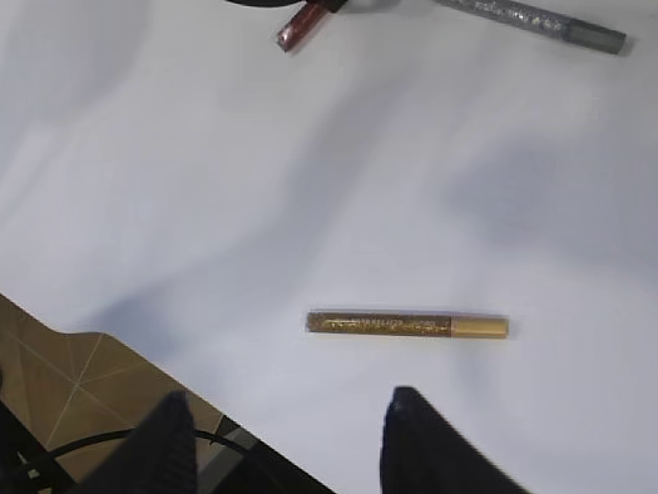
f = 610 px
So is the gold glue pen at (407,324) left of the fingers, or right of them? right
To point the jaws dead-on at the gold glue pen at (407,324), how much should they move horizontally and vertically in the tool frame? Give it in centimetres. 8.4 centimetres to the right, then 11.8 centimetres down
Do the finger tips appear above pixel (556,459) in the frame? yes
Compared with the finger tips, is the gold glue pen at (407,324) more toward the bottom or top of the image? top
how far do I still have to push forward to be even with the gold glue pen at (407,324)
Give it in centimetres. ~24.5 centimetres
